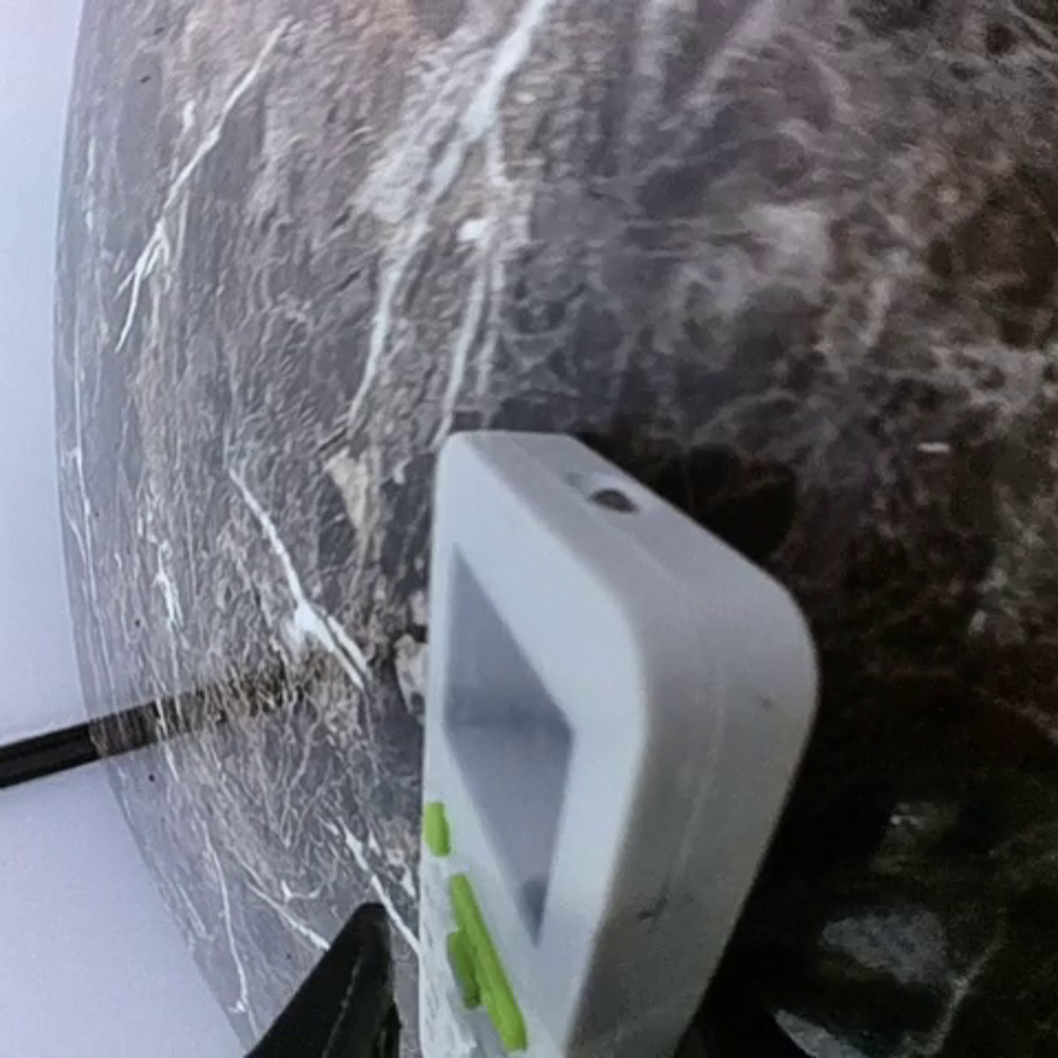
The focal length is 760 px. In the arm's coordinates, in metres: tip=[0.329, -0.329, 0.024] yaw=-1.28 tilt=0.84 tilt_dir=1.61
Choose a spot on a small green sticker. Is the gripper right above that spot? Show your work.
Small green sticker: at (437, 825)
Going straight down, the gripper lands at: (521, 932)
Error right in the picture ≈ -0.014 m
Error up in the picture ≈ 0.012 m
Picture right, in the arm's axes = (cos(yaw), sin(yaw)) = (cos(-1.28), sin(-1.28)) = (0.287, -0.958)
Picture up, in the arm's axes = (-sin(yaw), cos(yaw)) = (0.958, 0.287)
Move = error right * picture right + error up * picture up = -0.014 * (0.287, -0.958) + 0.012 * (0.958, 0.287) = (0.007, 0.017) m
Goal = tip + move = (0.329, -0.329) + (0.007, 0.017) = (0.336, -0.312) m
Length of the move = sqrt(0.007^2 + 0.017^2) = 0.018 m
Lined up (within 0.02 m)? 0.018 < 0.02, so yes
